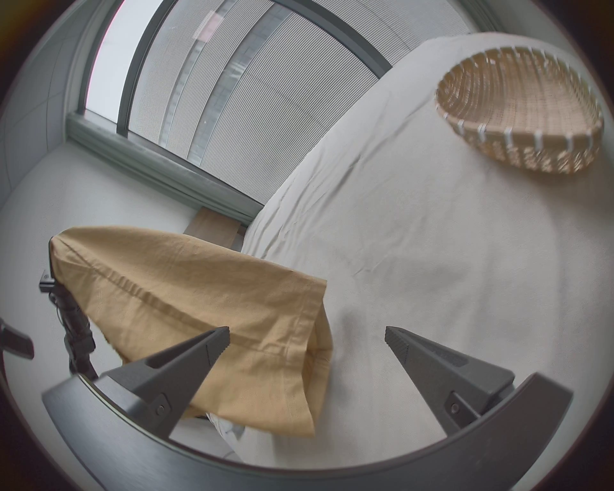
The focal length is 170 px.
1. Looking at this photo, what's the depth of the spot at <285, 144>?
It's roughly 44.5 in from the lens.
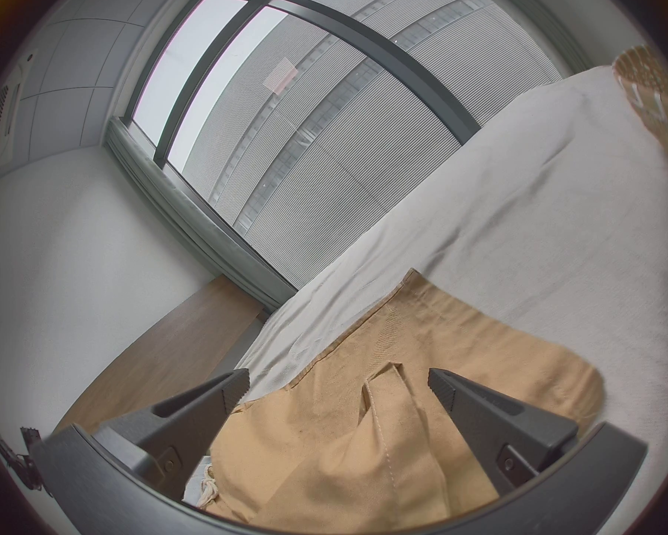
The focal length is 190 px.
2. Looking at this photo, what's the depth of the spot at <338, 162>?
It's roughly 39.7 in from the lens.
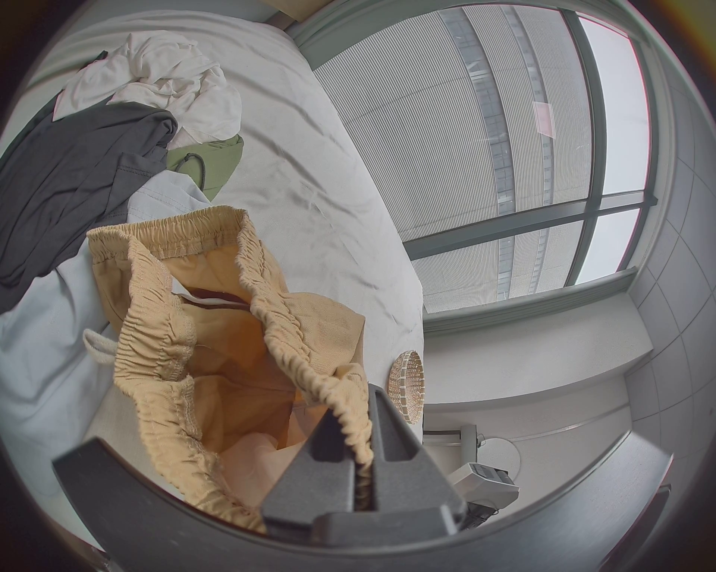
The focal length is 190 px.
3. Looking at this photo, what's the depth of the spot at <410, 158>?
It's roughly 41.0 in from the lens.
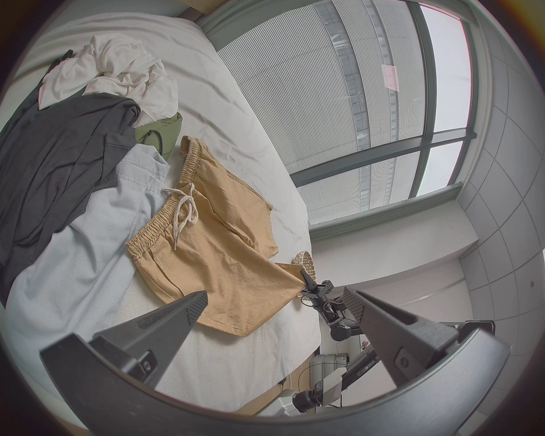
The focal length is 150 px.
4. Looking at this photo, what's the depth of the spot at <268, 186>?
It's roughly 29.9 in from the lens.
